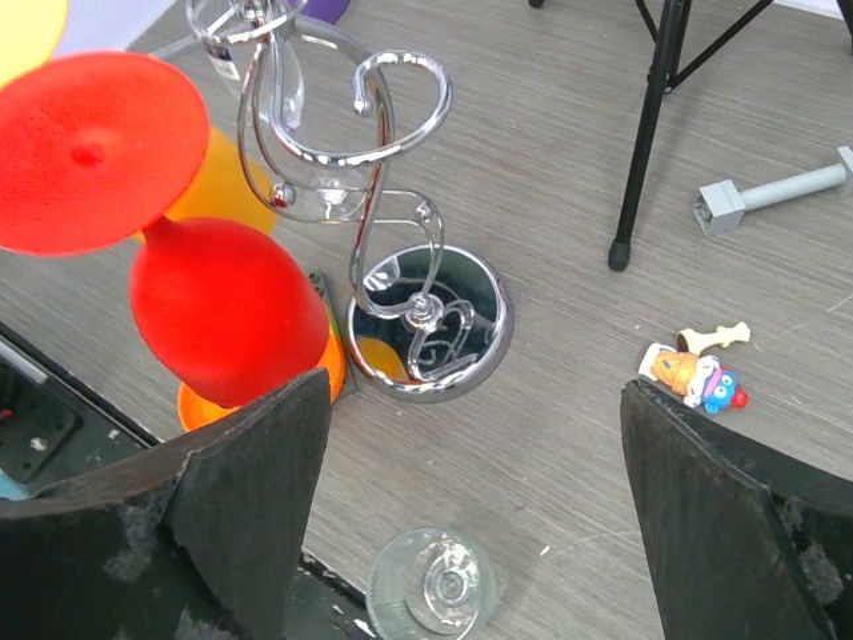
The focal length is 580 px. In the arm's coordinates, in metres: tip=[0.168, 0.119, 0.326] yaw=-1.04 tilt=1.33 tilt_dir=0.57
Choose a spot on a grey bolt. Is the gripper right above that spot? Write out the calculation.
Grey bolt: pixel (780, 191)
Spot straight below the gripper: (542, 523)
Error right in the image ≈ 0.217 m
Error up in the image ≈ 0.265 m
Image right, in the arm's axes = (cos(yaw), sin(yaw)) = (cos(-1.04), sin(-1.04)) = (0.506, -0.862)
Image up, in the arm's axes = (-sin(yaw), cos(yaw)) = (0.862, 0.506)
Move = error right · image right + error up · image up = 0.217 · (0.506, -0.862) + 0.265 · (0.862, 0.506) = (0.338, -0.053) m
Target = tip + move = (0.168, 0.119) + (0.338, -0.053) = (0.506, 0.066) m
Distance to move = √(0.338² + (-0.053)²) = 0.342 m
Lined up (within 0.02 m)? 0.342 ≥ 0.02, so no
